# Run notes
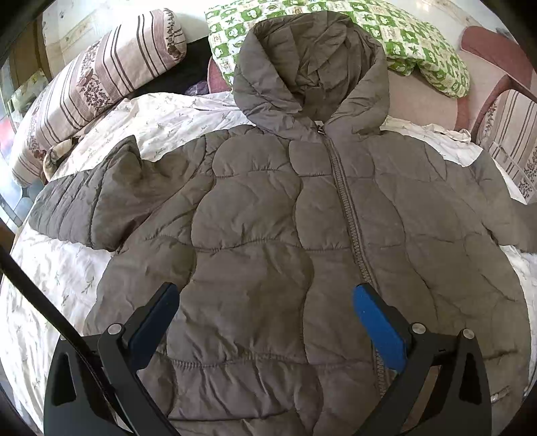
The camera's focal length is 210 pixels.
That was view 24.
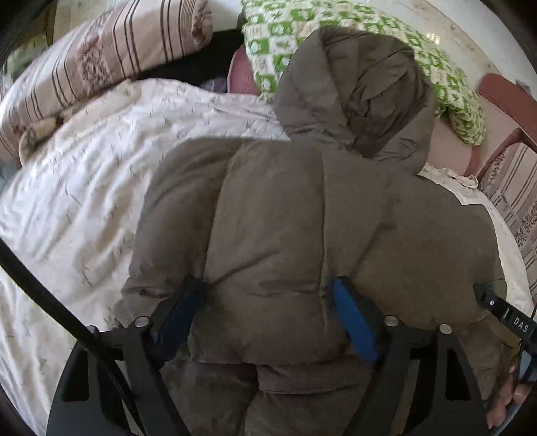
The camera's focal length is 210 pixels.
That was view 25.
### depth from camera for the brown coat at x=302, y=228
roughly 11.6 cm

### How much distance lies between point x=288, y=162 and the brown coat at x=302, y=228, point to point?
roughly 5.9 cm

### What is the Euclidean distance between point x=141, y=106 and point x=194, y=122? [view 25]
roughly 14.0 cm

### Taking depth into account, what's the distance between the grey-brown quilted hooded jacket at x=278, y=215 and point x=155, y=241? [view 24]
roughly 12.0 cm

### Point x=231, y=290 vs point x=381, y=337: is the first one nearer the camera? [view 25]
nope

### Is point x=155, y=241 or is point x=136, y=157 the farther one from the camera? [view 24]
point x=136, y=157

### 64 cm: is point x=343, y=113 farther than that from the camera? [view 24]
nope

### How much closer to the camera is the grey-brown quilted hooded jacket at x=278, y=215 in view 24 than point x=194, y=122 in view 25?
12.3 cm

